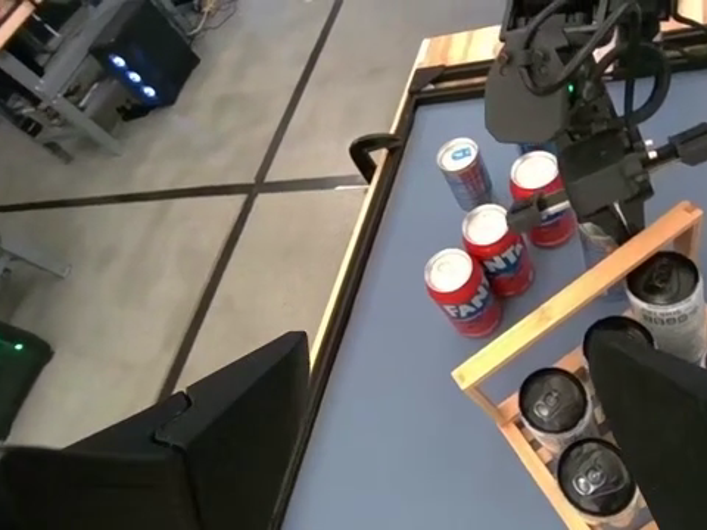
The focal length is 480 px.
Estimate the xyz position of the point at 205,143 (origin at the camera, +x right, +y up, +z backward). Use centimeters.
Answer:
(-85.6, 71.1, -290.1)

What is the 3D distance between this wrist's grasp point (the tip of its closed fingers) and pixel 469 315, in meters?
0.448

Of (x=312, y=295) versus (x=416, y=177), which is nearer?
(x=416, y=177)

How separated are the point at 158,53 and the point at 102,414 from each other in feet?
7.865

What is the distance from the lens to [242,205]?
239.8 centimetres

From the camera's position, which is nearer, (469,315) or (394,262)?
(469,315)

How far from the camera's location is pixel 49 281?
2802 millimetres

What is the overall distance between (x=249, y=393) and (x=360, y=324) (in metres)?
0.615

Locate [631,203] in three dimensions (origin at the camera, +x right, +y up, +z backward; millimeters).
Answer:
(210, 47, -341)

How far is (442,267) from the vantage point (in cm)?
52.5

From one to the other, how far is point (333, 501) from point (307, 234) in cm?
156.0

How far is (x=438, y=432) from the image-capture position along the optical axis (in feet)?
1.795

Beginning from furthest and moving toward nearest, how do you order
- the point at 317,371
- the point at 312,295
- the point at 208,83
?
the point at 208,83, the point at 312,295, the point at 317,371

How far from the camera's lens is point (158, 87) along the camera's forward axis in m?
3.341

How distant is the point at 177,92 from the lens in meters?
3.460

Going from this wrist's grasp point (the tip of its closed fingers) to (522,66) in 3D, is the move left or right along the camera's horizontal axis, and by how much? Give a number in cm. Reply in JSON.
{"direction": "right", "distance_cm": 9.5}

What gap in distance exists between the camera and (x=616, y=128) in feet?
1.158

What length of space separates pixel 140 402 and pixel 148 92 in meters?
2.256

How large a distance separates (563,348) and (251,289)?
5.391 feet

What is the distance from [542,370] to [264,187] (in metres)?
2.152

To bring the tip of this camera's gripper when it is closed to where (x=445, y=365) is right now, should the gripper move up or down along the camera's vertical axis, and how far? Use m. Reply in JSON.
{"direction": "down", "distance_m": 0.107}

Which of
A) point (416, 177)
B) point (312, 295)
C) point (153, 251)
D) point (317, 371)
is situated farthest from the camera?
point (153, 251)

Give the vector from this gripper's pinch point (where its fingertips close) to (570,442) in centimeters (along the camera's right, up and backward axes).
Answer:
(14.7, -11.8, -24.4)

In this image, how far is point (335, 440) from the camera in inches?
23.76

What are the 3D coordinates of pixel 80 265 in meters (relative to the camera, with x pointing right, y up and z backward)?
(-1.480, -0.005, -2.758)

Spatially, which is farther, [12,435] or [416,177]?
[12,435]

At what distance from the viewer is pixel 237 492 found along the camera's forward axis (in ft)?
0.244
